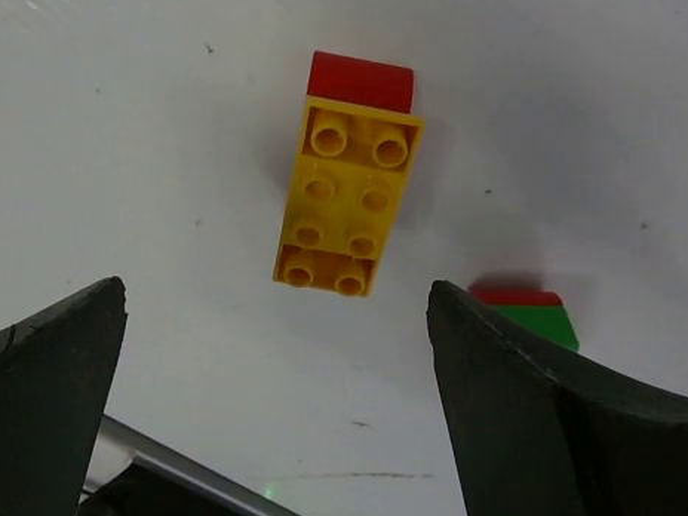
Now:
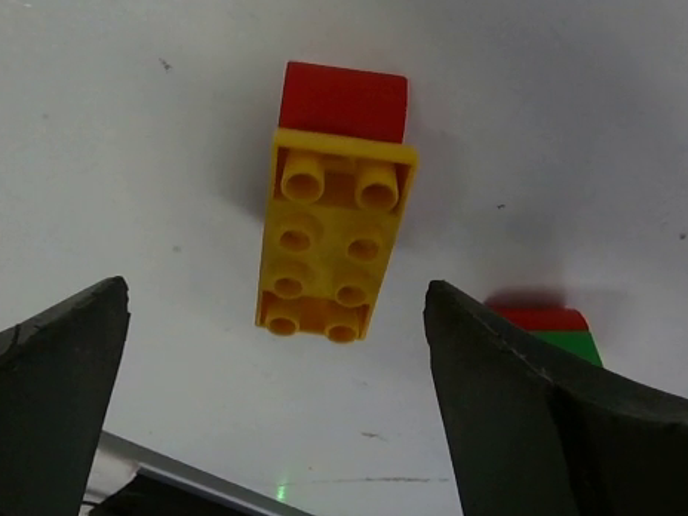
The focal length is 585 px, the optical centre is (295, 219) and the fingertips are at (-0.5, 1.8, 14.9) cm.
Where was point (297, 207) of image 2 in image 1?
[321, 163]
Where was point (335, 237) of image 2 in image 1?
[351, 192]
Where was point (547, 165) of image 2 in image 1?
[527, 154]
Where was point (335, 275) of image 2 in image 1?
[349, 226]
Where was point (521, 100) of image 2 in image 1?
[505, 94]
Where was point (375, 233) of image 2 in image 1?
[385, 188]
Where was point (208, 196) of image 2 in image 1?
[235, 171]
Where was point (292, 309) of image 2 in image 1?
[309, 259]
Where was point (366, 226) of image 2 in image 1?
[378, 181]
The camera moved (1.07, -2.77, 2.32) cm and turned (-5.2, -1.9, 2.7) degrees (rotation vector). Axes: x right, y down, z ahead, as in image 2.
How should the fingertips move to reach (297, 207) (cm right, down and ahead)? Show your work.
In image 1: (321, 163)
Lens distortion: small
Corrected for the turn = (321, 163) rotated by (5.2, 1.9, -2.7) degrees = (337, 107)
Disparity in y = 107 - 207 = -100 px
Pixels from centre = 107 - 219 = -112 px
Depth = (focal length · move down - pixels from centre · move ahead) / disparity = (585 · (-2.77) - (-112) · 2.32) / (-100) = (-1620.45 - (-259.84)) / (-100) = -1360.61 / (-100) = 13.6 cm
Right of the camera = (x - centre x) · depth / focal length = (297 - 295) · 13.6 / 585 = 0.0 cm
Down from the camera = (y - centre y) · depth / focal length = (207 - 219) · 13.6 / 585 = -0.3 cm
Offset = (right, down, depth) - fingertips = (0.0, -0.3, 13.6) - (-0.5, 1.8, 14.9) = (0.5, -2.1, -1.3) cm
Between the fingers? no
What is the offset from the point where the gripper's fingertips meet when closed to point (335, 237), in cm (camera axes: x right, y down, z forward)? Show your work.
In image 1: (351, 192)
Lens distortion: small
Corrected for the turn = (351, 192) rotated by (5.2, 1.9, -2.7) degrees = (369, 135)
Disparity in y = 135 - 237 = -102 px
Pixels from centre = 135 - 219 = -84 px
Depth = (focal length · move down - pixels from centre · move ahead) / disparity = (585 · (-2.77) - (-84) · 2.32) / (-102) = (-1620.45 - (-194.88)) / (-102) = -1425.57 / (-102) = 14.0 cm
Right of the camera = (x - centre x) · depth / focal length = (335 - 295) · 14.0 / 585 = 1.0 cm
Down from the camera = (y - centre y) · depth / focal length = (237 - 219) · 14.0 / 585 = 0.4 cm
Offset = (right, down, depth) - fingertips = (1.0, 0.4, 14.0) - (-0.5, 1.8, 14.9) = (1.5, -1.4, -0.9) cm
Between the fingers? maybe
